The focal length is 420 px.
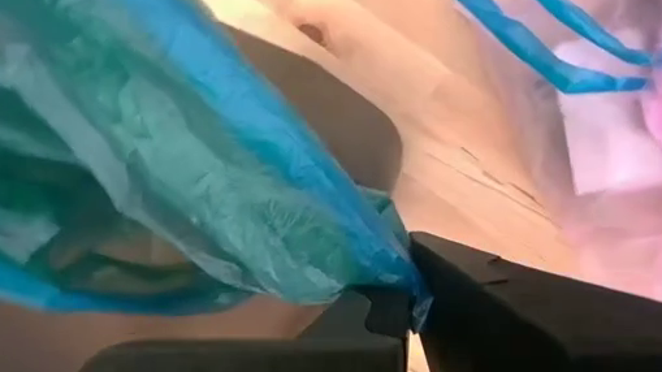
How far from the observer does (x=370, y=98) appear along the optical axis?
348 mm

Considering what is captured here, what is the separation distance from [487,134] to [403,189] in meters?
0.082

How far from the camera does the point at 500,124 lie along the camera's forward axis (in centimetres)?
31.8

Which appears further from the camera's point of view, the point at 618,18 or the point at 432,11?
the point at 432,11

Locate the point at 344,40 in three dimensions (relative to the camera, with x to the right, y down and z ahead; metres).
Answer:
(0.011, -0.120, 0.344)

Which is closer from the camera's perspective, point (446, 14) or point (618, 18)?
point (618, 18)

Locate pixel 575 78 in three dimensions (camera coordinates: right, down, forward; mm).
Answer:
(134, -59, 218)

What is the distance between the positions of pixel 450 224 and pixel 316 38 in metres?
0.193

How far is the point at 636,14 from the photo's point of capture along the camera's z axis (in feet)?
0.764

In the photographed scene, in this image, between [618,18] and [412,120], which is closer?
[618,18]

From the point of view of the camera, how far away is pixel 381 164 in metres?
0.356

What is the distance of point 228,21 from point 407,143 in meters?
0.191

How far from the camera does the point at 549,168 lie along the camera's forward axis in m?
0.286

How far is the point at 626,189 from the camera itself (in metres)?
0.258

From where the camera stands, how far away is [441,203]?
0.349 metres

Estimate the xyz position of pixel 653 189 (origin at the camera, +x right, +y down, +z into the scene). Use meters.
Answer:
(0.206, 0.002, 0.251)

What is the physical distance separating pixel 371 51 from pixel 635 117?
194 millimetres

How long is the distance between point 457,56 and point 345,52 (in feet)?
0.299

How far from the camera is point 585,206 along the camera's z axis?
27.4 cm

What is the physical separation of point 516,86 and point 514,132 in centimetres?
3.9

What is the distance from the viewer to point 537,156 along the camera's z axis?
29.3 cm
